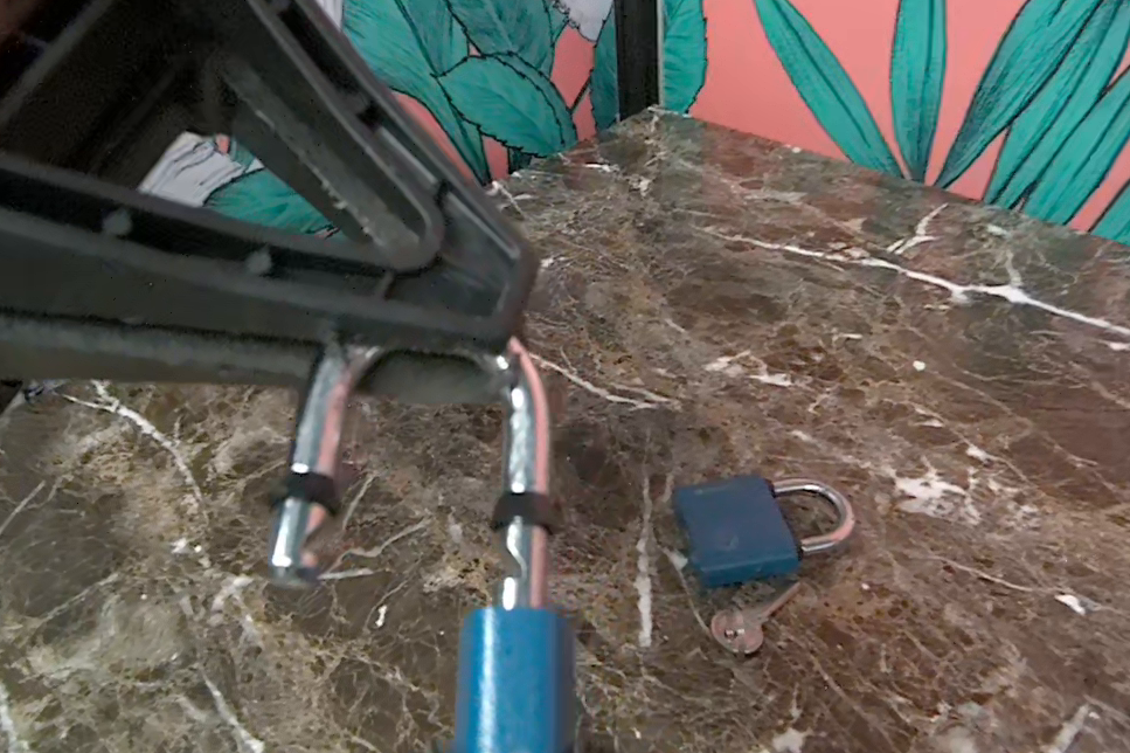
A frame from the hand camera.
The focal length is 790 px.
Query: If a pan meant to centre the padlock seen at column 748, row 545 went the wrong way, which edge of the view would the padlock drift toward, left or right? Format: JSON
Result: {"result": "right"}
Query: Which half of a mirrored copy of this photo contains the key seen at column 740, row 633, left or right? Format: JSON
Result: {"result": "left"}
